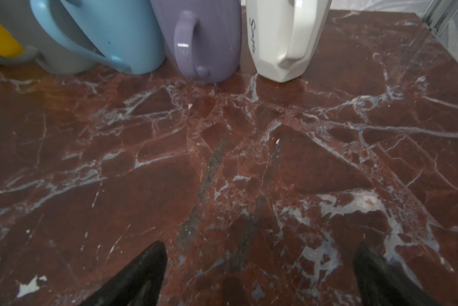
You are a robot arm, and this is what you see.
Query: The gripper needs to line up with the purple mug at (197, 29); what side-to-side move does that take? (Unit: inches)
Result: left 1.9
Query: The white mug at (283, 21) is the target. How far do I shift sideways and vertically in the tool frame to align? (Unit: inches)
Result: right 1.0; up 3.9
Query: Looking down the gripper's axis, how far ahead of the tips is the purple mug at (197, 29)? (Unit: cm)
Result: 13.0
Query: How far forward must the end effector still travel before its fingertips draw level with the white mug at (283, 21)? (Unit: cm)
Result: 12.7
